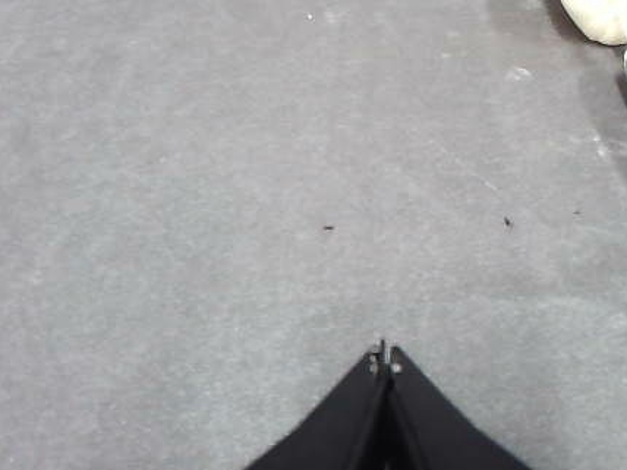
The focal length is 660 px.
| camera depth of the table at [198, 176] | 30.9 cm |
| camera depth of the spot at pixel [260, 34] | 40.4 cm |
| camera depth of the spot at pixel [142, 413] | 22.1 cm |
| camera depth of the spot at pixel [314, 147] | 31.3 cm |
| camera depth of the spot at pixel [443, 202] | 27.1 cm |
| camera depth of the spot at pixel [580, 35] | 35.2 cm |
